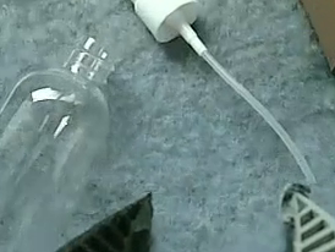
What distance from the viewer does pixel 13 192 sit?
23.1 cm

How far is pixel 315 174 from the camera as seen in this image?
0.22 metres

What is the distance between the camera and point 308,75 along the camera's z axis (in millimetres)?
227

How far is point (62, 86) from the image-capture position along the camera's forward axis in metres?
0.24

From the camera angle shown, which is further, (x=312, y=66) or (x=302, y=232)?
(x=312, y=66)

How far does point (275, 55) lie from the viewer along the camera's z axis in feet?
0.75

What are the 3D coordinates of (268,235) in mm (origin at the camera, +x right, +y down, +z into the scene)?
(40, 43, 216)

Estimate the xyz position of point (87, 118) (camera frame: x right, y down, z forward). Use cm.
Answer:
(-3.4, -0.3, 23.4)

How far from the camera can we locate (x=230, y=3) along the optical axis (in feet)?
0.78

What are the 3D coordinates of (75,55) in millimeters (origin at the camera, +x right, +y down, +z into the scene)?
(-40, -31, 240)

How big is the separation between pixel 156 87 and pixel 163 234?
61mm

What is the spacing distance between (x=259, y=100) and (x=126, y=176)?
63 mm

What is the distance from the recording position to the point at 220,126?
0.23 m

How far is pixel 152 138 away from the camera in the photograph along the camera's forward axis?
22.9 centimetres

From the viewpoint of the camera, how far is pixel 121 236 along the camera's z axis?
0.12 meters

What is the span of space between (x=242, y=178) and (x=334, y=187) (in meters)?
0.04

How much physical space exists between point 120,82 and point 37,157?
0.05m

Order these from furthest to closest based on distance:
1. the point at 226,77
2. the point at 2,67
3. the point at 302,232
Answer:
the point at 2,67
the point at 226,77
the point at 302,232

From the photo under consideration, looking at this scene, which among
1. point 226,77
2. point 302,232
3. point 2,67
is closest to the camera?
point 302,232

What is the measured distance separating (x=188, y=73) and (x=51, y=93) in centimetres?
6.0

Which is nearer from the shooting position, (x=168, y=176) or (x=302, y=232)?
(x=302, y=232)

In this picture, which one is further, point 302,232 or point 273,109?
point 273,109

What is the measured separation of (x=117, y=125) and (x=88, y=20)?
49 millimetres
